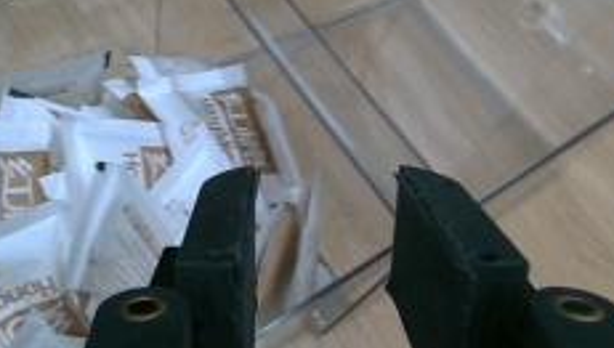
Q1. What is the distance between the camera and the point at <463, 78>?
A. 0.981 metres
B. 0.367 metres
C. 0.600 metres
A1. B. 0.367 metres

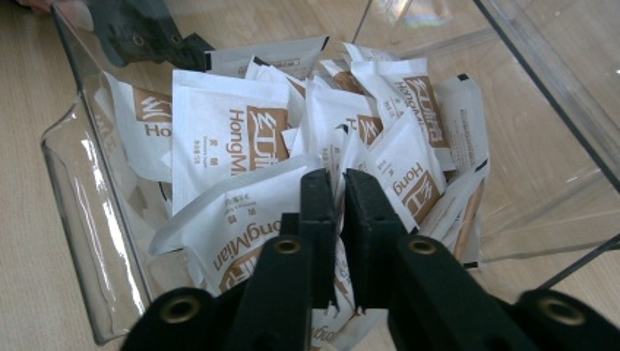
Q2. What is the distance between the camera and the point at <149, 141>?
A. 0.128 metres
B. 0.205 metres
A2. A. 0.128 metres

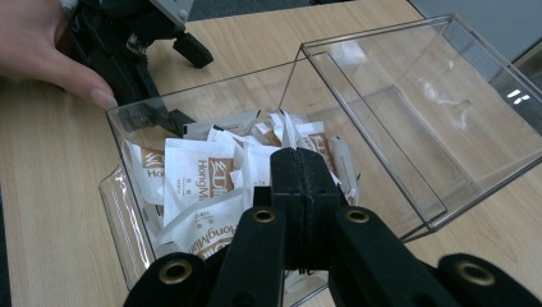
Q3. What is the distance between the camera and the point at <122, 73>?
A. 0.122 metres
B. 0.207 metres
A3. B. 0.207 metres

